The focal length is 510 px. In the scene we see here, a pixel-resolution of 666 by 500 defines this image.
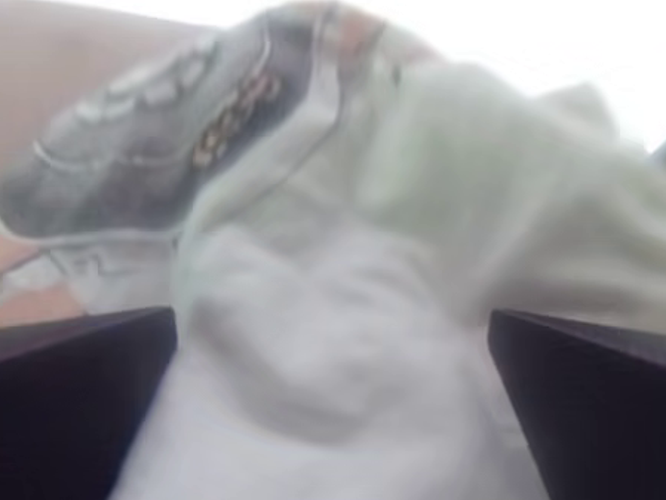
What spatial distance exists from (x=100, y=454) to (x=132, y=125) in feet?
0.346

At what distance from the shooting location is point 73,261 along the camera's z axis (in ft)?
0.404

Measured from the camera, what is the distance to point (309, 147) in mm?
138

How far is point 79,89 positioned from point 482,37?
40.5 centimetres

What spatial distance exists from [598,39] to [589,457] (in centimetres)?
51.7

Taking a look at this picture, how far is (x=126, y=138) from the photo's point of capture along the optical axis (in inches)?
5.72

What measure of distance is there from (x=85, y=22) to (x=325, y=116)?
222 mm

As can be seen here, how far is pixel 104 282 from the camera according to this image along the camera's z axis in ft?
0.403

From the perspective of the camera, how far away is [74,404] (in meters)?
0.069

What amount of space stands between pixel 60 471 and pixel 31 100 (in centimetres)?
23.1

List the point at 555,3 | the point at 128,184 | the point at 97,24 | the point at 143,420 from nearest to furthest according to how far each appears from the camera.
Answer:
the point at 143,420 → the point at 128,184 → the point at 97,24 → the point at 555,3

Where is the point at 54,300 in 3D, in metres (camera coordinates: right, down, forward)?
(-0.070, 0.014, 0.115)

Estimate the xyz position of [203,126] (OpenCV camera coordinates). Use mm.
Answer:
(-39, -37, 148)

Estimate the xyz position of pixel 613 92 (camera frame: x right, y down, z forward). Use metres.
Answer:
(0.326, -0.174, 0.505)

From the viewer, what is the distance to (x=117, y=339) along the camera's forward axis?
0.082 metres

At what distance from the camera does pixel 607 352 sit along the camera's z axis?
0.068 meters

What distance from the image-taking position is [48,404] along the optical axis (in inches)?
2.48

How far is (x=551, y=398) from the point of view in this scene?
0.084 m

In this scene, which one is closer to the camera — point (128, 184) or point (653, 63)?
point (128, 184)

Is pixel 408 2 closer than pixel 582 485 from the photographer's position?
No

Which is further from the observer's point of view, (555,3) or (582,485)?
(555,3)

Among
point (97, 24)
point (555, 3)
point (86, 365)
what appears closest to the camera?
point (86, 365)

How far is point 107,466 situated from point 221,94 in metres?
0.116
